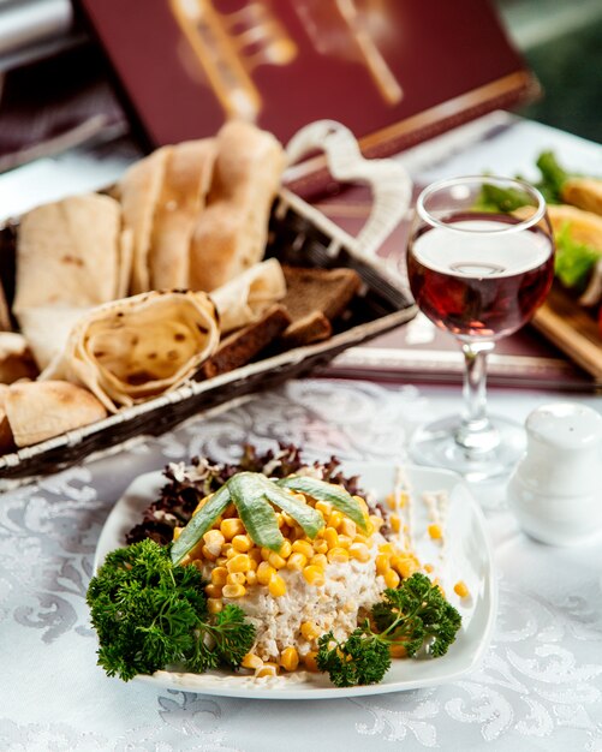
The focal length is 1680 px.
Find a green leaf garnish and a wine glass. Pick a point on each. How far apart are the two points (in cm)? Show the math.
Green leaf garnish: pixel (263, 512), depth ≈ 84.2 cm
Wine glass: pixel (477, 303), depth ≈ 93.7 cm
Difference across the image ≈ 16.0 cm
Depth difference = 93.7 - 84.2 = 9.5 cm
Distance = √(difference across the image² + depth difference²) = √(16.0² + 9.5²) = 18.6 cm
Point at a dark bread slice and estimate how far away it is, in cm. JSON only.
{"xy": [245, 342], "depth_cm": 101.5}
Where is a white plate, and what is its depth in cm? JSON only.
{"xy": [445, 560], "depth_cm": 90.7}
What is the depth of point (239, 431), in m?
1.045
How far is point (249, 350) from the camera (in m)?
1.019
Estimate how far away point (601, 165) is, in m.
1.308
